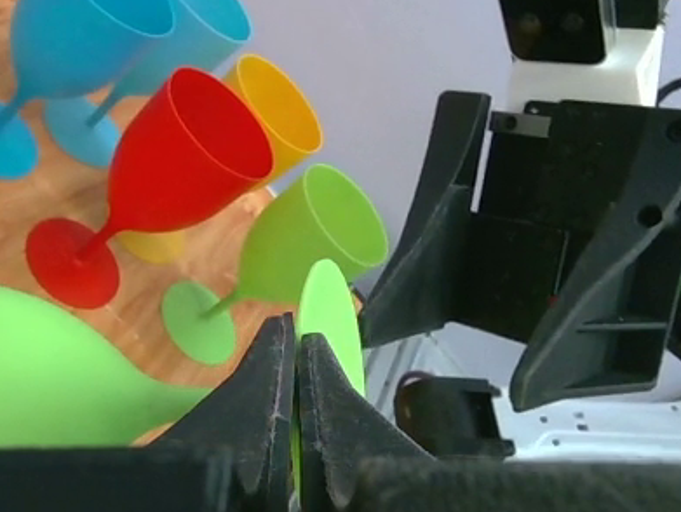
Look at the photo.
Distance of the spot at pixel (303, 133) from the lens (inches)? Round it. 20
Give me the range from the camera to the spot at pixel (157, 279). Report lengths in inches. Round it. 21
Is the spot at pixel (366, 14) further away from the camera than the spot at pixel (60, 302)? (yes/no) Yes.
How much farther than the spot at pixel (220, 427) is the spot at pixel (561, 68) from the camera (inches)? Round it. 8
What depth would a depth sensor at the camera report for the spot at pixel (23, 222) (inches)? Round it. 18
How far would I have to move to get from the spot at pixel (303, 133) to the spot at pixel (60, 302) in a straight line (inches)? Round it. 8
